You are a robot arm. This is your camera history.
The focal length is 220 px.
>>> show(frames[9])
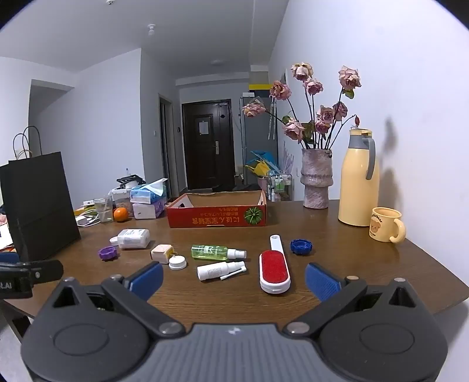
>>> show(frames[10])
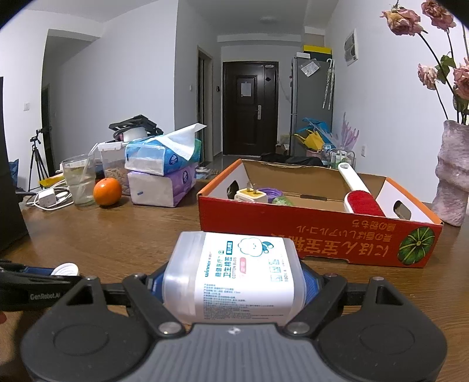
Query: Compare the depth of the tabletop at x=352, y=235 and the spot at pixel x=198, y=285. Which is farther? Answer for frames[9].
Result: the tabletop at x=352, y=235
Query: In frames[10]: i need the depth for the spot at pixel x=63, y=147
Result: approximately 2.82 m
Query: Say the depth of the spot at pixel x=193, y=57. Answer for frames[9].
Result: approximately 3.13 m
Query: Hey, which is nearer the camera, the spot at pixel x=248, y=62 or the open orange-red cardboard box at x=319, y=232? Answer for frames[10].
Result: the open orange-red cardboard box at x=319, y=232
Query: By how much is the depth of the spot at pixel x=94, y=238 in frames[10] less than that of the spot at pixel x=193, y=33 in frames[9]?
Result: 1.96 m
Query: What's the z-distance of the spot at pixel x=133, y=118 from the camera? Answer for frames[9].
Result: approximately 2.69 m
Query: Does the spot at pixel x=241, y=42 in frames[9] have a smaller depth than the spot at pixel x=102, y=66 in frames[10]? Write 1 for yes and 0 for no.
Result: 0
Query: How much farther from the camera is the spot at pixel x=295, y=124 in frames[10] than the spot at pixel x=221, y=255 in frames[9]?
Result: 2.14 m
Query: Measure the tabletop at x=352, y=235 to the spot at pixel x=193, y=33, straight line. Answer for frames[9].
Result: approximately 3.19 m
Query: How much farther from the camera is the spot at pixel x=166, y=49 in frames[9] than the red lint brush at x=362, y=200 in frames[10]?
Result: 2.34 m
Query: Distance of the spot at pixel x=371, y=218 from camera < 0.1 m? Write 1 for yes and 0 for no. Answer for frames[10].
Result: 0
